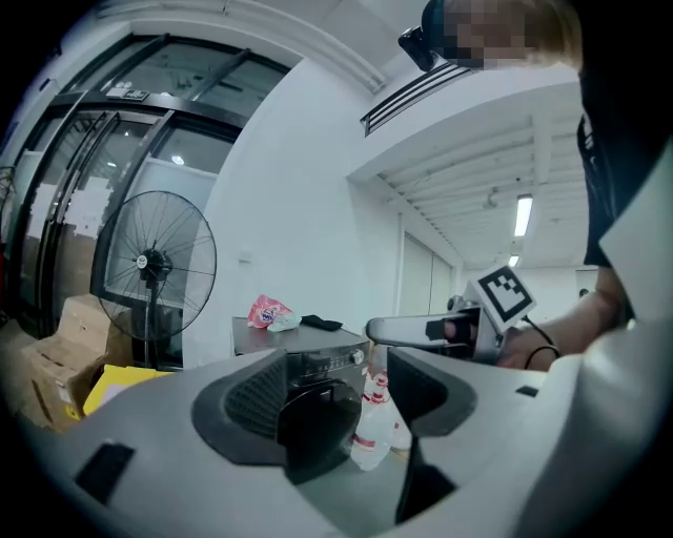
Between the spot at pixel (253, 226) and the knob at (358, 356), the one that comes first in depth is the knob at (358, 356).
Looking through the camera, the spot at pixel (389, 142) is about one hundred twenty-eight centimetres away.
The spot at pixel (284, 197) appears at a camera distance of one hundred thirty centimetres.
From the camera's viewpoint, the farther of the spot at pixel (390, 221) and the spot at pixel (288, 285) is the spot at pixel (390, 221).
